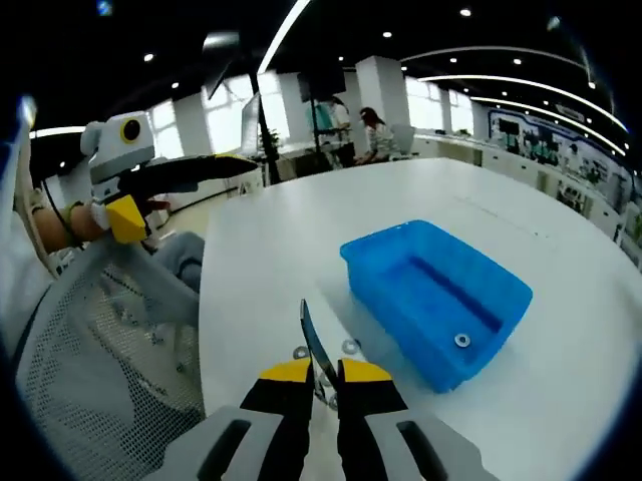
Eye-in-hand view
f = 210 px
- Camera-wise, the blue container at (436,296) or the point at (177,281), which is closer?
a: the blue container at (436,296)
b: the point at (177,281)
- a
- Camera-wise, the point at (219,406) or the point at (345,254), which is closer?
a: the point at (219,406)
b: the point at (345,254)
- a
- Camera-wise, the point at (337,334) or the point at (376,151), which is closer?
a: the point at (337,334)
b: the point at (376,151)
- a
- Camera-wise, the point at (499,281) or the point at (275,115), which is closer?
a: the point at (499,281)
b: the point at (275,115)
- a
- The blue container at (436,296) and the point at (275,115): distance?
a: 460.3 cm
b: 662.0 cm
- a
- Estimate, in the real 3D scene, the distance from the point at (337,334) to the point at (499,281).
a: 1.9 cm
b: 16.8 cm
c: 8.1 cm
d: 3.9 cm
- b
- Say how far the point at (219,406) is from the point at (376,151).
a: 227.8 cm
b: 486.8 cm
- a
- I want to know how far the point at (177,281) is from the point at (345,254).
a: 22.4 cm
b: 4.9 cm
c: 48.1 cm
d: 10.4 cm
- a
